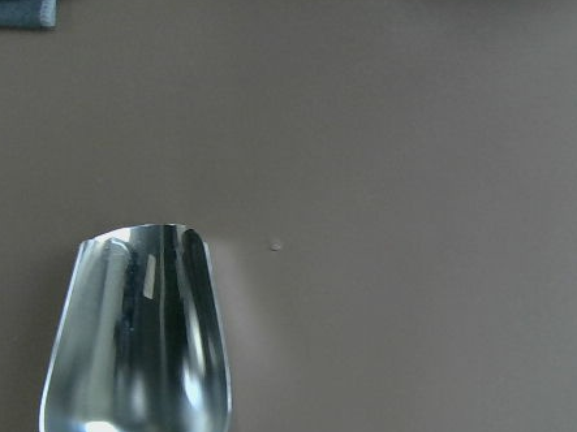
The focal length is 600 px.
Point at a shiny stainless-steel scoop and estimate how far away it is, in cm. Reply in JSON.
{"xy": [136, 394], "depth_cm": 31.6}
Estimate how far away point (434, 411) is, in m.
0.329
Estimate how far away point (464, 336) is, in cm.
32.8
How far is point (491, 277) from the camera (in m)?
0.326
